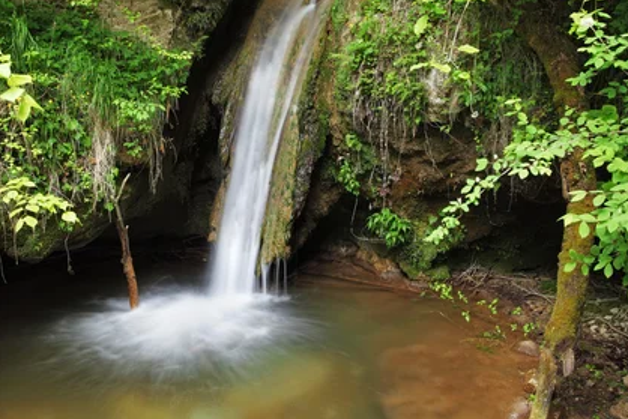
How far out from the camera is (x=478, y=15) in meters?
4.82

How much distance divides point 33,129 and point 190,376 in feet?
8.98

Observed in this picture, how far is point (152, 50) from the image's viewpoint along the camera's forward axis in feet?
17.5

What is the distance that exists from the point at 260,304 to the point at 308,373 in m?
1.58

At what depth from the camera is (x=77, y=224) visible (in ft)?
16.3

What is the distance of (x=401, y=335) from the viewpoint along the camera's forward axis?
17.2 feet

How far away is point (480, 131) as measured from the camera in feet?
17.3

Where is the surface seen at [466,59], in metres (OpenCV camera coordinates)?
(1.56, -1.55, 4.93)

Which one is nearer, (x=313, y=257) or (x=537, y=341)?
(x=537, y=341)

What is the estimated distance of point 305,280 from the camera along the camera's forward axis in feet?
22.3

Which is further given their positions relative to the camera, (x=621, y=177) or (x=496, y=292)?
(x=496, y=292)

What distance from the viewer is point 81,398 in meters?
4.11

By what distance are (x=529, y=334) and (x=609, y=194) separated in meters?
2.72

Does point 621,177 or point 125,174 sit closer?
point 621,177

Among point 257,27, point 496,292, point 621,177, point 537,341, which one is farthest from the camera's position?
point 257,27

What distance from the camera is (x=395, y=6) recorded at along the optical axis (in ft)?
17.5

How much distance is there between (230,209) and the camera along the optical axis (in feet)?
20.8

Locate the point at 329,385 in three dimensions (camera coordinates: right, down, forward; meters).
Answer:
(0.13, 1.56, 4.41)

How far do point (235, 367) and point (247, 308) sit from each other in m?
1.24

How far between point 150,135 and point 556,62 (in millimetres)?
4066

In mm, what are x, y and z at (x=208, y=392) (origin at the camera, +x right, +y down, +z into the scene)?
(-932, 1593, 4278)

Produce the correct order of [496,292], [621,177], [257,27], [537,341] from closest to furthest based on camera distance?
[621,177], [537,341], [496,292], [257,27]

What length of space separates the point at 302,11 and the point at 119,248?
4659 mm
